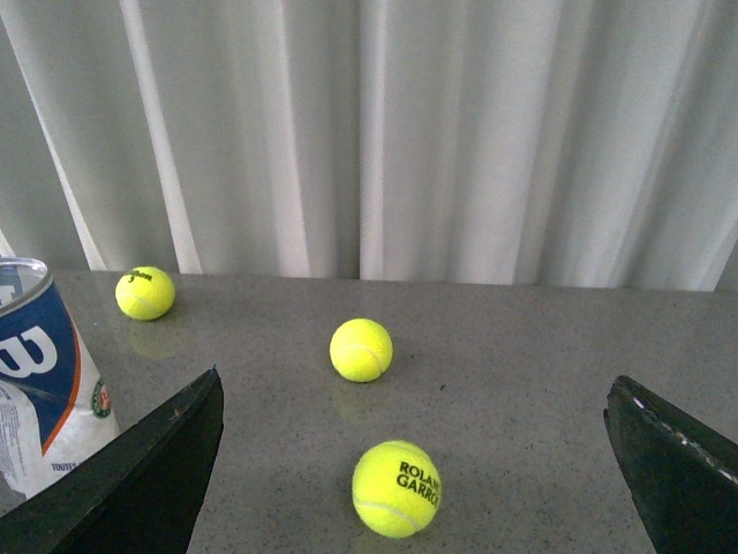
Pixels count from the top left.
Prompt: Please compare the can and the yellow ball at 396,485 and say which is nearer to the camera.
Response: The can

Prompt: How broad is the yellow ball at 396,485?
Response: 6.4 cm

